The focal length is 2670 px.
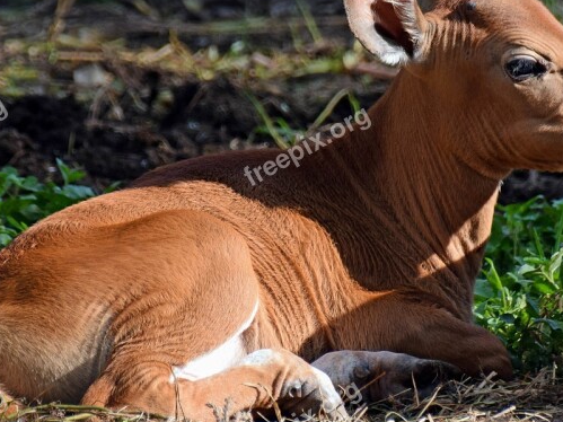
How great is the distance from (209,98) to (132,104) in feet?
2.11

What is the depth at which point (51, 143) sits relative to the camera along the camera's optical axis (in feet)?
46.9

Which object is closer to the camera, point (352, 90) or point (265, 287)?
point (265, 287)

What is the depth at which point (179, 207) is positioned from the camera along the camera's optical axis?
31.5ft

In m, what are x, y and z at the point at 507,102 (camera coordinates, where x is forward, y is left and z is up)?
(9.61, -0.81, 0.39)

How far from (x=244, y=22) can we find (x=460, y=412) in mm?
10670

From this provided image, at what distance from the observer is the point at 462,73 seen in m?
9.78

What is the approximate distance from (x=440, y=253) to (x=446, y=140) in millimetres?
445

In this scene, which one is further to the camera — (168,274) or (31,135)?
(31,135)

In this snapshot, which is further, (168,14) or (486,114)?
(168,14)

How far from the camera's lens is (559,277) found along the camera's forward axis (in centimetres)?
1083

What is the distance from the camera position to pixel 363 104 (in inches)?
605

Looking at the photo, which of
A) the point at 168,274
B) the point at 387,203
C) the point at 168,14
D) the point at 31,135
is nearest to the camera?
the point at 168,274

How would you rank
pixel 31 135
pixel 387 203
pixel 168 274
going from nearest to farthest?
pixel 168 274, pixel 387 203, pixel 31 135

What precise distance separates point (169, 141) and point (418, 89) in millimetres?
4494

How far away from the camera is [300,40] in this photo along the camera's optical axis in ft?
60.0

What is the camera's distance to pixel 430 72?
9931 mm

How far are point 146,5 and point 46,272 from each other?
37.8ft

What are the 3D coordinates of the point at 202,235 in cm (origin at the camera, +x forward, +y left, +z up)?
(902, 27, -8)

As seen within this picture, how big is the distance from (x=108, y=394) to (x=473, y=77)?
7.16 ft

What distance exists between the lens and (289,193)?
1009cm

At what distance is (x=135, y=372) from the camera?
329 inches

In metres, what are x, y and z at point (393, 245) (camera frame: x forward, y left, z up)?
(10.09, -0.42, -0.13)
